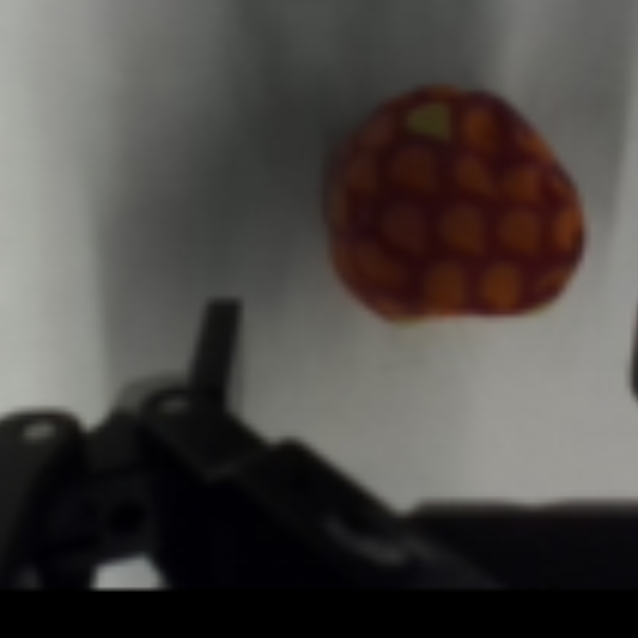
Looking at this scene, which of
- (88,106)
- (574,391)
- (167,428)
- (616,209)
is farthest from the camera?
(574,391)

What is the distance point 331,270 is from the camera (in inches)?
8.87

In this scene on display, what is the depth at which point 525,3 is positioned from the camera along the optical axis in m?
0.196

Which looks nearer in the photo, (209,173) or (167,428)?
(167,428)

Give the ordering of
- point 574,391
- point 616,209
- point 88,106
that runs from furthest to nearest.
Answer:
point 574,391
point 616,209
point 88,106

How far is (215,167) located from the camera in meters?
0.210

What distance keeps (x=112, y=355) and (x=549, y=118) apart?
0.151m

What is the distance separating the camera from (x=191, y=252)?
0.220m

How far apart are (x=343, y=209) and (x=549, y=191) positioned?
0.049 metres

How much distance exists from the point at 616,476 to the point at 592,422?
0.080 ft

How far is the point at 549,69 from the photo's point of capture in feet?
0.670

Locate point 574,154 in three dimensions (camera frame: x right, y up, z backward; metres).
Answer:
(0.076, 0.049, -0.215)

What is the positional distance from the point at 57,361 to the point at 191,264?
0.174 feet

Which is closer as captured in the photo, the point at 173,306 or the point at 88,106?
the point at 88,106

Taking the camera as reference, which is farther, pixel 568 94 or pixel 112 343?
pixel 112 343

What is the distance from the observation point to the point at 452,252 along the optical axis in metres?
0.169

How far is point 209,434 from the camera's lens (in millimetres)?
102

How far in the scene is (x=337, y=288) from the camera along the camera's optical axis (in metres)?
0.228

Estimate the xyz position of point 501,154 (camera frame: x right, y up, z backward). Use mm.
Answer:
(43, 39, -169)

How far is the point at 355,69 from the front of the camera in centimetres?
20.1

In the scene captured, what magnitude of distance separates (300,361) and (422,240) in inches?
3.19

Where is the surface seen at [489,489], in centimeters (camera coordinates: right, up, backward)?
(5.8, -5.7, -26.2)

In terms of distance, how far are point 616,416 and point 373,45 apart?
148 millimetres
